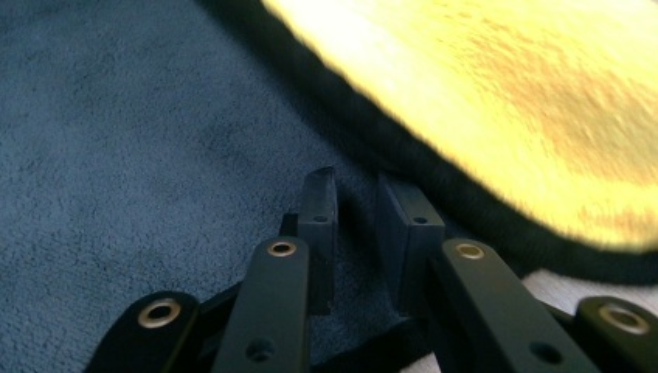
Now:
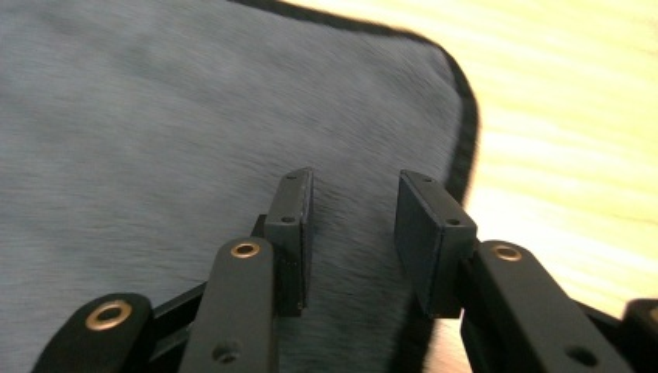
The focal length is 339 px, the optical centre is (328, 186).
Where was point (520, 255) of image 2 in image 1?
on the gripper
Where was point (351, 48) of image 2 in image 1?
out of view
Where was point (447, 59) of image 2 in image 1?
out of view
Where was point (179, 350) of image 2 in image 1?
on the gripper
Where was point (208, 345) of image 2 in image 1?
on the gripper
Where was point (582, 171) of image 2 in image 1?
out of view
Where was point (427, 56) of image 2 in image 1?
out of view
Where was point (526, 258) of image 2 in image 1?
on the gripper
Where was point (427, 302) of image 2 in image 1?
on the gripper
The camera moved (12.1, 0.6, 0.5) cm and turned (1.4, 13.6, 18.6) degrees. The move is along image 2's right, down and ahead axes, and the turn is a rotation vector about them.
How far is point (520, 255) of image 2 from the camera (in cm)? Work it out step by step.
In image 1: it moves with the camera, so can't triangulate
Estimated depth: about 6.8 cm
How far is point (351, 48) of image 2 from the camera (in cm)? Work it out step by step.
In image 1: out of view, so can't triangulate
Estimated depth: about 16.1 cm
